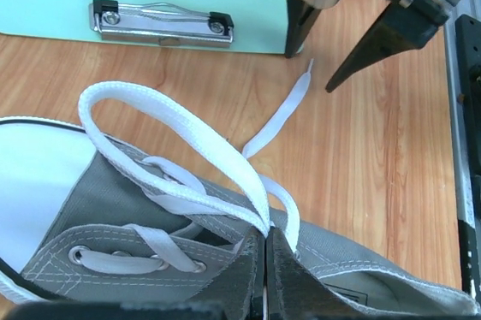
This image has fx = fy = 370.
Assuming grippers parked at each side edge of the image and the closer one picks things up, will the left gripper pick up the mint-green clipboard at (38,9)? Answer in JSON.
=> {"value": "yes"}
Would the small grey sneaker at (80,221) have a smaller row number than the silver clip at (163,24) in an image array where row 0 is the top? Answer in JSON.
=> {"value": "no"}
Scanning the photo from top to bottom, which of the silver clip at (163,24) or the small grey sneaker at (80,221) would you reach last? Answer in JSON.
=> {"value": "the small grey sneaker"}
